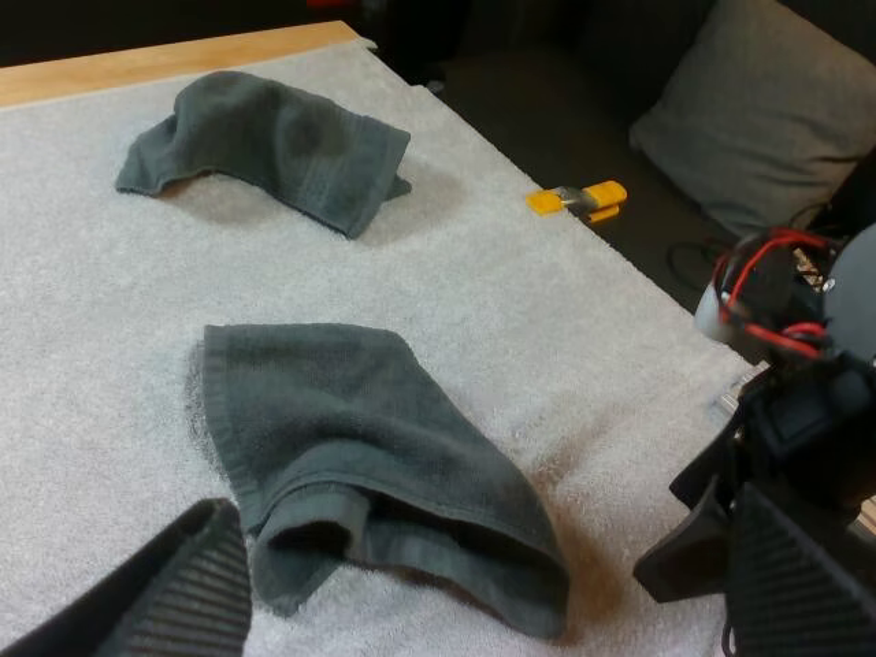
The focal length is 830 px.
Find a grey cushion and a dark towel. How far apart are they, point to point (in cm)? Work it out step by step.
Grey cushion: at (761, 123), depth ~ 127.5 cm
Dark towel: at (353, 461), depth ~ 50.3 cm
Gap across the image ~ 66.4 cm
Depth gap = 127.5 - 50.3 = 77.2 cm
Total distance = sqrt(gap across the image**2 + depth gap**2) = sqrt(66.4**2 + 77.2**2) = 101.8 cm
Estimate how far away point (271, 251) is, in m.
0.655
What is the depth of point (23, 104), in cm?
67.5
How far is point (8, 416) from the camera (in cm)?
49.4
